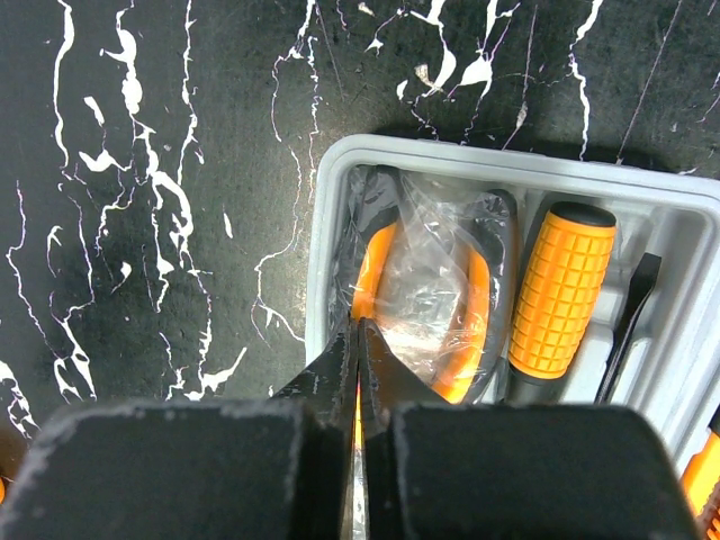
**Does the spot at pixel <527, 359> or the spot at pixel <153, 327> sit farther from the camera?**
spot at pixel <153, 327>

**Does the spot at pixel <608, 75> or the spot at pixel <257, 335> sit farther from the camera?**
spot at pixel <257, 335>

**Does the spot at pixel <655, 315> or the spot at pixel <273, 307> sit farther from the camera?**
spot at pixel <273, 307>

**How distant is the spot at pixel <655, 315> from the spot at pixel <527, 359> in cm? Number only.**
4

